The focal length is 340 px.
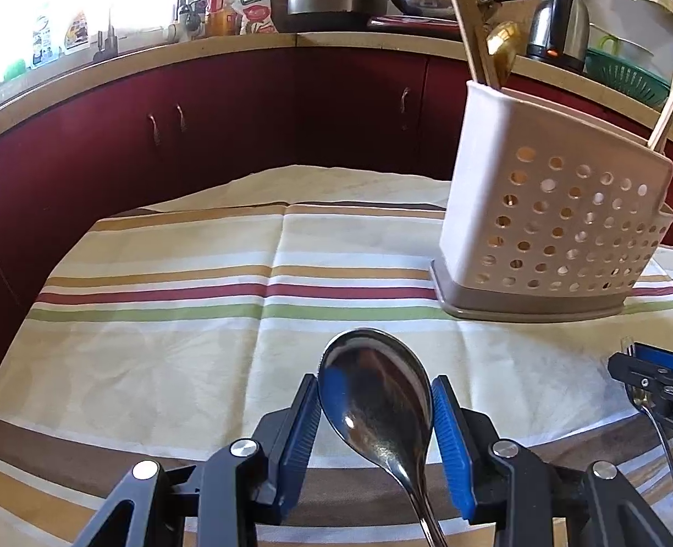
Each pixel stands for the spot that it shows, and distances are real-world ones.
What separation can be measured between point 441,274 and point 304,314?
0.102 metres

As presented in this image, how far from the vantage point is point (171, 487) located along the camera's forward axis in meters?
0.066

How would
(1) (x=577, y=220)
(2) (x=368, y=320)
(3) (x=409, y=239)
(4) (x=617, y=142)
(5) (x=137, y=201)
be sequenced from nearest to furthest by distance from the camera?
1. (4) (x=617, y=142)
2. (1) (x=577, y=220)
3. (2) (x=368, y=320)
4. (3) (x=409, y=239)
5. (5) (x=137, y=201)

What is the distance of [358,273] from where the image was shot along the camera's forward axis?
255mm

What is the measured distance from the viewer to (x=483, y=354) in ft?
0.643

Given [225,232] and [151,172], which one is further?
[151,172]

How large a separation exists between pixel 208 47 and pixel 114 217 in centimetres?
44.3

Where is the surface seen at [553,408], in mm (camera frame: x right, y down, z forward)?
(130, 80, 161)

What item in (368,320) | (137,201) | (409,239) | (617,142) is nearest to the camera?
(617,142)

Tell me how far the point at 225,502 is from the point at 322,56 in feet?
2.906

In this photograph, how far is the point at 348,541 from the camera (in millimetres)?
115

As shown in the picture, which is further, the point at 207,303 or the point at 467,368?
the point at 207,303

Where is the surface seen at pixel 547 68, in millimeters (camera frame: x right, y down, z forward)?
(368, -391, 447)

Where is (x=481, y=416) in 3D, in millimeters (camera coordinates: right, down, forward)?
(42, 42, 86)

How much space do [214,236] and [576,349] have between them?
312 mm

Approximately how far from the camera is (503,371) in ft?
0.606

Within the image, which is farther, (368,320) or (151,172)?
(151,172)

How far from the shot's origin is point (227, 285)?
24.3 centimetres

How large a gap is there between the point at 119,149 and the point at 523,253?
2.085 feet

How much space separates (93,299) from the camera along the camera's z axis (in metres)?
0.230

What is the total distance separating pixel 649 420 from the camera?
0.141m

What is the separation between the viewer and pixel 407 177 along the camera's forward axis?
1.454ft

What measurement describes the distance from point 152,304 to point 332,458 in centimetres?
17.1
